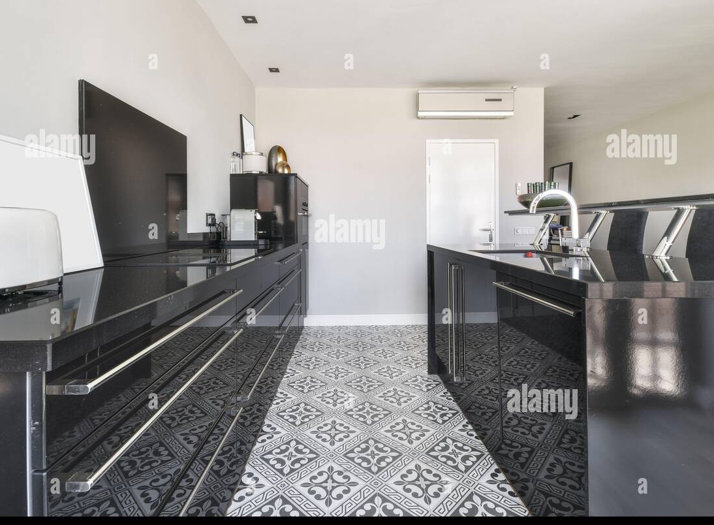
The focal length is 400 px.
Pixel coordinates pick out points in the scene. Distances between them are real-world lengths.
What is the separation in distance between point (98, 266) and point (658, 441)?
192cm

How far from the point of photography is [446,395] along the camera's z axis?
8.62 feet

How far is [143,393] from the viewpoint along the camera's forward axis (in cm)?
80

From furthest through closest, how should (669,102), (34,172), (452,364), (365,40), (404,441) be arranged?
(669,102) > (365,40) > (452,364) > (404,441) > (34,172)

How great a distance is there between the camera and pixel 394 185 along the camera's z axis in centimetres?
484

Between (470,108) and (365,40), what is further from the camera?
(470,108)

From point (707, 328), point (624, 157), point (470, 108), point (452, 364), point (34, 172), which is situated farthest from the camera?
point (624, 157)

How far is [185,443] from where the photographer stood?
0.98 meters

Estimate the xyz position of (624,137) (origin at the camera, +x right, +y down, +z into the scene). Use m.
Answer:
(4.49, -2.10, 6.83)

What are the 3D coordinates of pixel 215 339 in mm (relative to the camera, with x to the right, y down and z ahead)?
(-434, 236, 1217)

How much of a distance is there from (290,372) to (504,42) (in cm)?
352

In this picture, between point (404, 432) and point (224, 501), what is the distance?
105 centimetres

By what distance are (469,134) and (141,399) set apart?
15.7 feet

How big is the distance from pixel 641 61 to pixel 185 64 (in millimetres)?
4461

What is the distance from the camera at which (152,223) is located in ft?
7.15

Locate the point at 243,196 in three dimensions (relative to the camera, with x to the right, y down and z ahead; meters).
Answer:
(-1.10, -0.64, 3.85)

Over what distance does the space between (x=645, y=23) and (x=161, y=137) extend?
4019 millimetres

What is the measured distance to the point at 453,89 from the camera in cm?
464

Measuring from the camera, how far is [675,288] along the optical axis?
1.01 metres

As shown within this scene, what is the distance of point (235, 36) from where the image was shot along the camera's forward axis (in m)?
3.54

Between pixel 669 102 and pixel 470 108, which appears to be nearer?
pixel 470 108

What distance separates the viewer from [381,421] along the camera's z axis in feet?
7.42

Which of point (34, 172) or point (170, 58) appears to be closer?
point (34, 172)
